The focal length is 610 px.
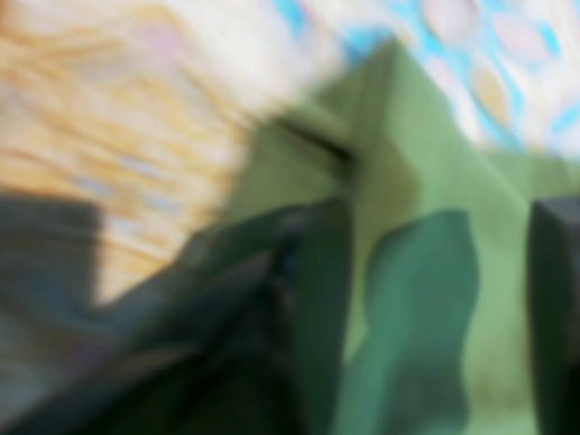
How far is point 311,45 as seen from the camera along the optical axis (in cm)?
14.4

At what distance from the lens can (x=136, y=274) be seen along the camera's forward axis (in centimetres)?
13.2

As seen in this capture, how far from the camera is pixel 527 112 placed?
15.4 centimetres

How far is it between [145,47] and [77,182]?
0.03 m

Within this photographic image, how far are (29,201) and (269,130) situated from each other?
47 mm

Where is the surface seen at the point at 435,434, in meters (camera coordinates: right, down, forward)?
(0.034, 0.052, 0.139)

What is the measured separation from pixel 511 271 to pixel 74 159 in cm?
9.3

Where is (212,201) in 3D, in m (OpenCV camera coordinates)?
(-0.015, -0.003, 0.136)

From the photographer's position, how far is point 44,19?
13.5cm

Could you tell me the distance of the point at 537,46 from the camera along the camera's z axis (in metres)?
0.16

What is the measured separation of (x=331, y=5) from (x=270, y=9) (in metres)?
0.01

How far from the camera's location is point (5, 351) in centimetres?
12.7

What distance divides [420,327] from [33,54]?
0.300 feet

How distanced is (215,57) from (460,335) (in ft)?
0.26

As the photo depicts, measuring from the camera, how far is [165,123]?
13.7 centimetres

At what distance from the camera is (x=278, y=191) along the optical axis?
0.14 metres

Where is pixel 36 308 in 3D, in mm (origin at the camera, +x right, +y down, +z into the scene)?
(-45, 18, 129)

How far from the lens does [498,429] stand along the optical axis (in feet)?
0.47
